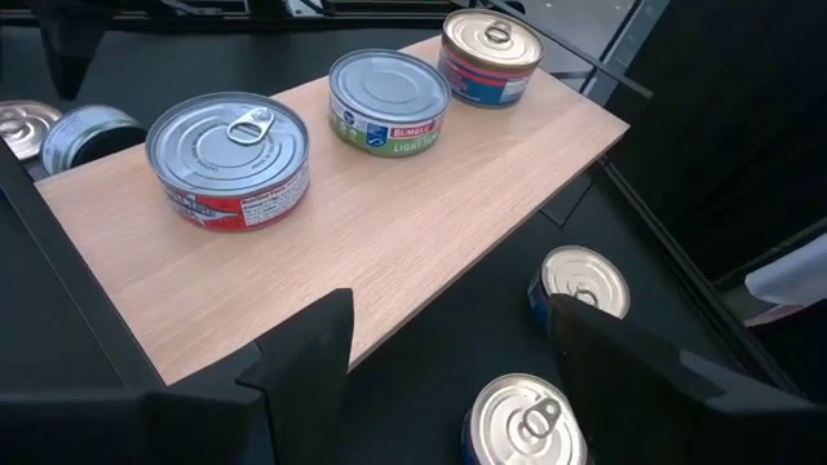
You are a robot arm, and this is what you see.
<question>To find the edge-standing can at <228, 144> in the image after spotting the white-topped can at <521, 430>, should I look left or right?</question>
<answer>Left</answer>
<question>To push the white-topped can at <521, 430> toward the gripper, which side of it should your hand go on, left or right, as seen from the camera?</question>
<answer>Right</answer>
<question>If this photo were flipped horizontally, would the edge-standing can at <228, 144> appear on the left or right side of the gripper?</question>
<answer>Right</answer>
